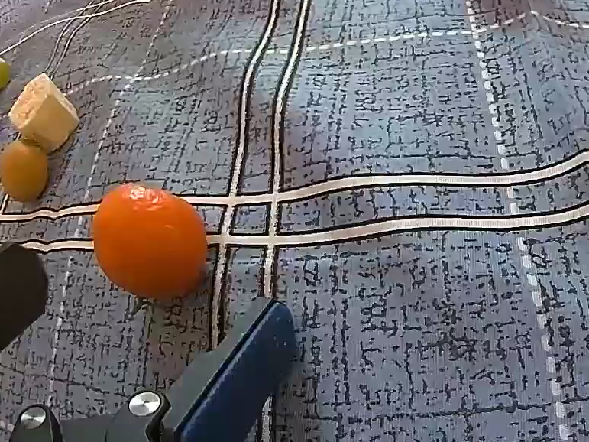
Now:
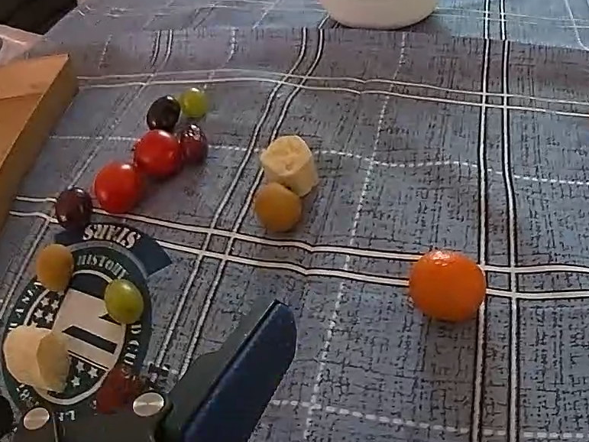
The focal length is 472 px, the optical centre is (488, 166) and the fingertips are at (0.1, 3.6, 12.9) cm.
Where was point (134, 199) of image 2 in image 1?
out of view
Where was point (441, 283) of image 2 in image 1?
[118, 238]
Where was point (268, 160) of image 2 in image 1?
[15, 115]
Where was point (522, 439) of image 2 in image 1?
out of view
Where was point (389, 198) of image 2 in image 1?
[134, 121]
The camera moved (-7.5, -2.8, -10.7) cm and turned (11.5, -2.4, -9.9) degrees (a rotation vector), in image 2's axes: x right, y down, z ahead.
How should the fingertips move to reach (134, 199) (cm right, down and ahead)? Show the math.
In image 1: out of view, so can't triangulate
Depth ~ 23.3 cm
Right of the camera ~ -22.1 cm
Down from the camera ~ 2.1 cm
Offset = (right, down, depth) - fingertips = (-22.1, 2.1, 23.3) - (0.1, 3.6, 12.9) = (-22.2, -1.5, 10.4) cm
Would the fingertips close on that exact spot? no
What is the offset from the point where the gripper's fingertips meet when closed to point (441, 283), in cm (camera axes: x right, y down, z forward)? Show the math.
In image 1: (118, 238)
Lens distortion: too large to triangulate
Depth ~ 19.9 cm
Right of the camera = (x - centre x) * depth / focal length = (441 - 488) * 19.9 / 472 = -2.0 cm
Down from the camera = (y - centre y) * depth / focal length = (283 - 166) * 19.9 / 472 = 4.9 cm
Offset = (right, down, depth) - fingertips = (-2.0, 4.9, 19.9) - (0.1, 3.6, 12.9) = (-2.1, 1.3, 7.0) cm
Would the fingertips close on that exact spot? no
